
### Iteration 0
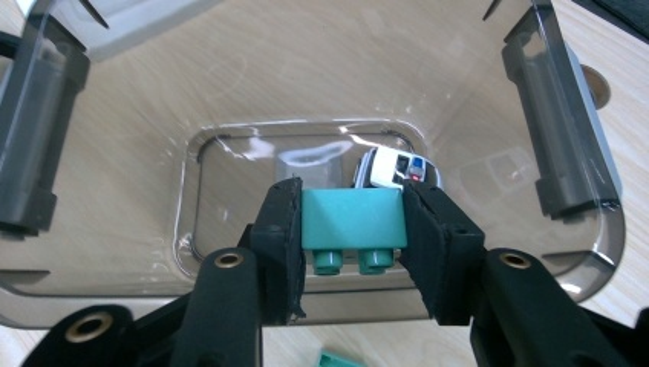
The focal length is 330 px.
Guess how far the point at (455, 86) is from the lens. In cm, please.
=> 29.0 centimetres
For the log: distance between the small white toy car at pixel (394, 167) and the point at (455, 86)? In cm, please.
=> 12.5 centimetres
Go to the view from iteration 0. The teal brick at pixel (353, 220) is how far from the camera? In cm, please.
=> 9.4 centimetres

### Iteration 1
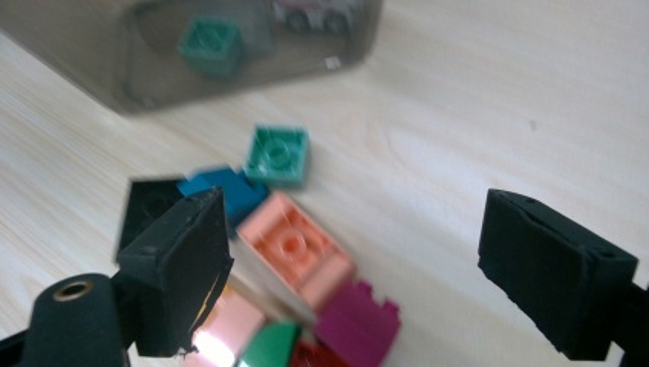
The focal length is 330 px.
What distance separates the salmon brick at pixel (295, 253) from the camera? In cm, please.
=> 16.8 centimetres
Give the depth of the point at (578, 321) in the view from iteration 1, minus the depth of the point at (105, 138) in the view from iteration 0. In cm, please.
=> -20.7 centimetres
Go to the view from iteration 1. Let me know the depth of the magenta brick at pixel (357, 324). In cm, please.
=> 14.2 centimetres
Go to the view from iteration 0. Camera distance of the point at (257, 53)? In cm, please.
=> 29.9 centimetres
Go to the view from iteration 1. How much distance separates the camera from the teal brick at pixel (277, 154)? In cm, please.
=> 19.6 centimetres
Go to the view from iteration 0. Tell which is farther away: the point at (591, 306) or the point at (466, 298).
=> The point at (591, 306)
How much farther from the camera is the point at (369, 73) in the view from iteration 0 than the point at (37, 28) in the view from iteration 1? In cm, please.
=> 13.8 centimetres
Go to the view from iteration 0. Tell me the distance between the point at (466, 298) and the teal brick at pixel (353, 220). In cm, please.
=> 3.4 centimetres
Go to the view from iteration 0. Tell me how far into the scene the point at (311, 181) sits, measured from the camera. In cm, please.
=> 25.6 centimetres
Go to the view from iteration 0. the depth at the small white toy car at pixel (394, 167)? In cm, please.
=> 21.7 centimetres
